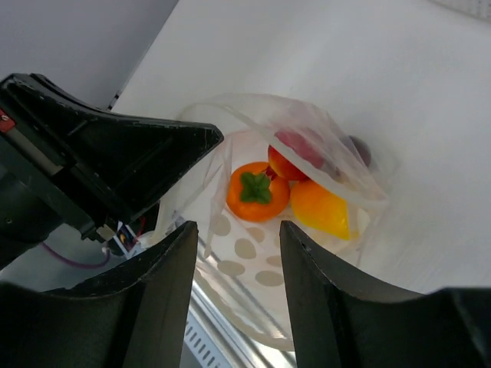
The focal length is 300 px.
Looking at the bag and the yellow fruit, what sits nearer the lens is the yellow fruit.
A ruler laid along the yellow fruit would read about 77 mm.
